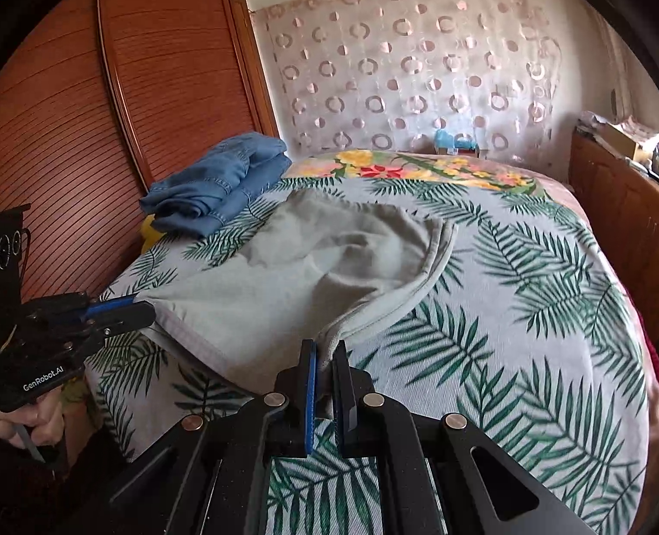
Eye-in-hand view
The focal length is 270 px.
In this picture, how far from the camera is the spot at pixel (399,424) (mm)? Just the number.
64

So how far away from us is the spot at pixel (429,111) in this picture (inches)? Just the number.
63.4

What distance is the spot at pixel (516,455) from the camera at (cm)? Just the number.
10.2

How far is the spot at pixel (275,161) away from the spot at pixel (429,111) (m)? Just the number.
1.669

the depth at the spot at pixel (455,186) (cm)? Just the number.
38.8

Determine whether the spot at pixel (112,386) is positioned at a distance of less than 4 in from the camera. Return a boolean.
false

